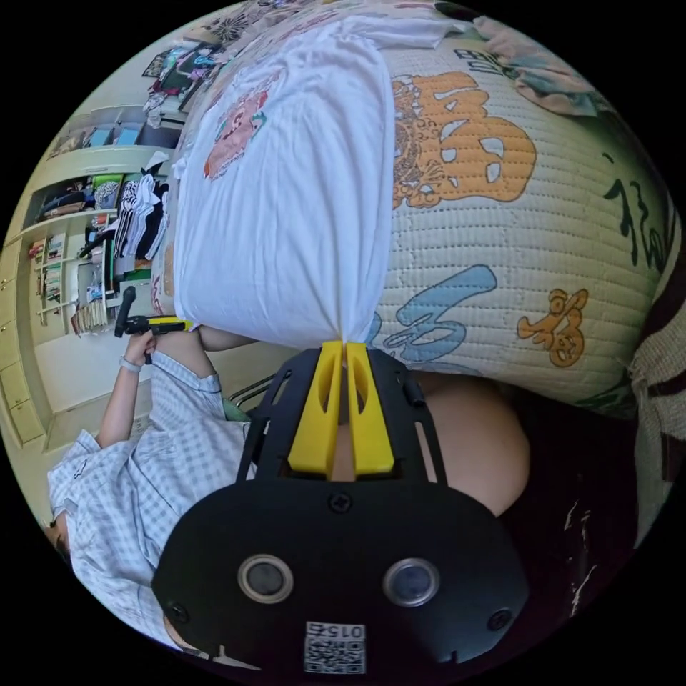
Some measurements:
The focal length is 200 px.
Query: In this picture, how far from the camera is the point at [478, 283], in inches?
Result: I'd say 3.8 in.
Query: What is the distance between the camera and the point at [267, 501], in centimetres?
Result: I'd say 4.3 cm.
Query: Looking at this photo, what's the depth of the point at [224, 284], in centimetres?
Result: 24.0 cm or so.
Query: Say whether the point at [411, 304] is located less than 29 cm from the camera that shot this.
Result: yes
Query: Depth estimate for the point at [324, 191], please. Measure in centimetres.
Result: I'd say 13.4 cm.
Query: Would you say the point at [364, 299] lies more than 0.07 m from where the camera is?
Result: yes
